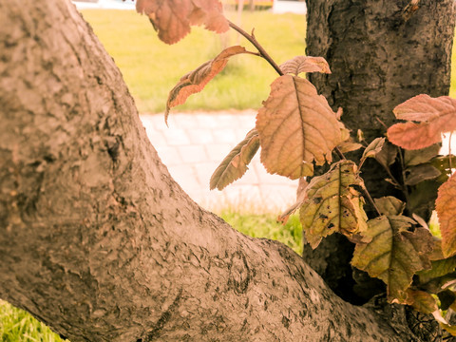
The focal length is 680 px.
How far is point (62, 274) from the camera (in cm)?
48.5
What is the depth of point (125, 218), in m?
0.490
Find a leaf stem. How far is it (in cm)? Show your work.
Position in the image: (256, 46)
Edges: (228, 20), (282, 75)
Apparent span = sqrt((282 - 228)^2 + (75 - 20)^2) = 77 px
Physical span ≈ 5.9 cm
Distance from the camera = focal length * physical span / apparent span = 680 * 5.9 / 77 = 52.1 cm
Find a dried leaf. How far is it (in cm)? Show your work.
Position in the image: (296, 128)
Edges: (294, 76), (298, 177)
Apparent span = sqrt((298 - 294)^2 + (177 - 76)^2) = 101 px
Physical span ≈ 7.5 cm
Distance from the camera = focal length * physical span / apparent span = 680 * 7.5 / 101 = 50.5 cm
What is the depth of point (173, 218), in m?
0.508
